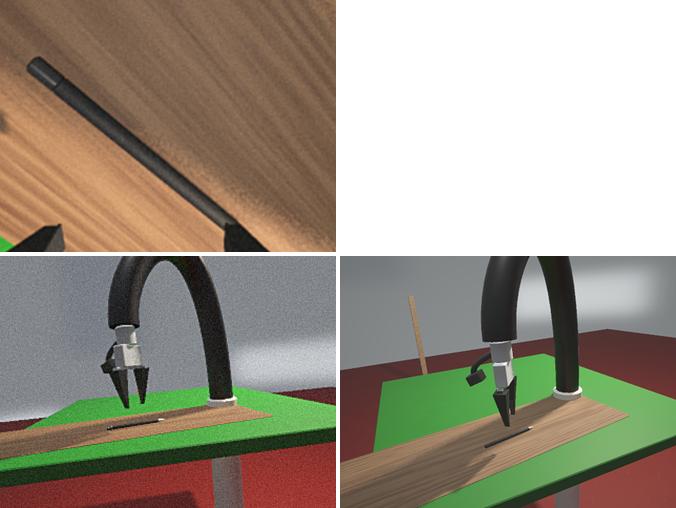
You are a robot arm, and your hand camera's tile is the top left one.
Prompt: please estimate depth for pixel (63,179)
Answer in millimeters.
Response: 151 mm

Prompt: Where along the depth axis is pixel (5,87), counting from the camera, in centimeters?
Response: 13.7 cm

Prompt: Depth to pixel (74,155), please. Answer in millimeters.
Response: 147 mm

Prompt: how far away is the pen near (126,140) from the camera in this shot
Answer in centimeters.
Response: 13.4 cm

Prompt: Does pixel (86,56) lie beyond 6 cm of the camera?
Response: yes

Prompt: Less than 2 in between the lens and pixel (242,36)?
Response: no

